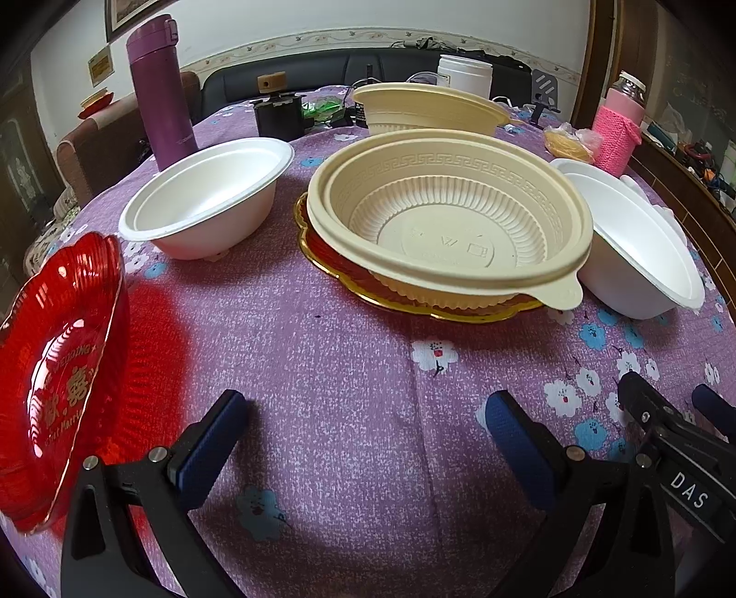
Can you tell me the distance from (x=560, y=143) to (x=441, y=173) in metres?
0.285

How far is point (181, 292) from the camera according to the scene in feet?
0.484

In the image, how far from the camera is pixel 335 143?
270mm

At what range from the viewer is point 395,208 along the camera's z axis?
17.1 cm

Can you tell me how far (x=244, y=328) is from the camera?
13.3 centimetres

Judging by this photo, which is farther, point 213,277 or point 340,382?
point 213,277

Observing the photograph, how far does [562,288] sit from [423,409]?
0.235ft

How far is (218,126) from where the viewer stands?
1.193 ft

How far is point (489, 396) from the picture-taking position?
112 mm

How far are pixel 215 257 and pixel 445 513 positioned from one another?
0.619 ft

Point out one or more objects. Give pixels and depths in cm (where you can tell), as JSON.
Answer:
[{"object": "beige bowl", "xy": [451, 226], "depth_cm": 16.3}, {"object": "pink knitted flask", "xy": [617, 129]}, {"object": "bench", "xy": [307, 67]}]

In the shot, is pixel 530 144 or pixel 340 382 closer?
pixel 340 382

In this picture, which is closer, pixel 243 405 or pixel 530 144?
pixel 243 405

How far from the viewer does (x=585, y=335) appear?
128 mm

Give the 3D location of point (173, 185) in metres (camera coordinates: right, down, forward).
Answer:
(-0.159, -0.102, 0.175)

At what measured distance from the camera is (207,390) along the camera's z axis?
0.369 ft

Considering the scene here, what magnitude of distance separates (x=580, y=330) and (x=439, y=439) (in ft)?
0.351

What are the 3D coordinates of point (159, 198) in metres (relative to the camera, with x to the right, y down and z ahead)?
(-0.164, -0.088, 0.167)
